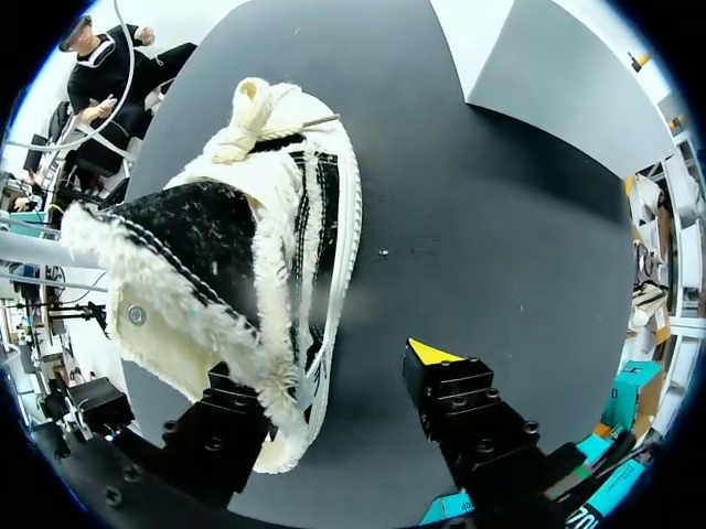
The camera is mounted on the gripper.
Input: Any idea how far the spot at pixel [468, 364] is from the spot at pixel [375, 386]? Give it in centimeters.
Output: My estimate is 9.0 centimeters.
Input: Any idea how far the spot at pixel [493, 202] is from the spot at pixel [365, 168]? Give it in centimeters.
Output: My estimate is 10.1 centimeters.
Input: Any idea how far the spot at pixel [496, 152] is from the spot at pixel [471, 98]? Give it in centimeters.
Output: My estimate is 5.8 centimeters.
